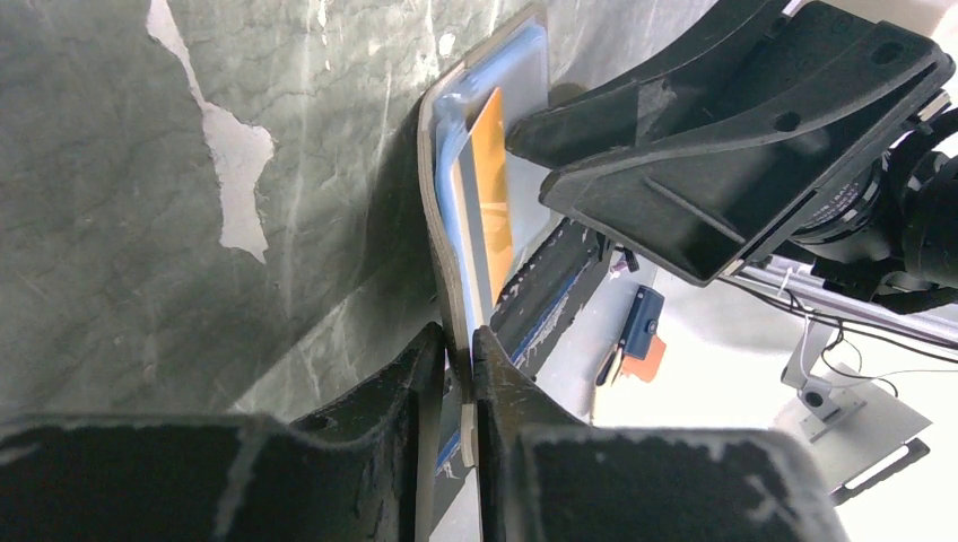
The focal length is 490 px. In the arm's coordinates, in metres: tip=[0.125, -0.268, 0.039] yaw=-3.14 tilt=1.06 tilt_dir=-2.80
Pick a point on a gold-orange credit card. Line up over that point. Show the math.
Gold-orange credit card: at (487, 132)
Spot straight below the gripper: (368, 294)
Error right in the picture ≈ 0.057 m
Error up in the picture ≈ 0.042 m
Picture right, in the arm's axes = (cos(yaw), sin(yaw)) = (cos(-3.14), sin(-3.14)) = (-1.000, -0.002)
Picture up, in the arm's axes = (-sin(yaw), cos(yaw)) = (0.002, -1.000)
Move = error right · picture right + error up · picture up = 0.057 · (-1.000, -0.002) + 0.042 · (0.002, -1.000) = (-0.057, -0.042) m
New position = tip + move = (0.125, -0.268) + (-0.057, -0.042) = (0.068, -0.310) m
Length of the move = √((-0.057)² + (-0.042)²) = 0.071 m
Lined up already (within 0.02 m)? 0.071 ≥ 0.02, so no
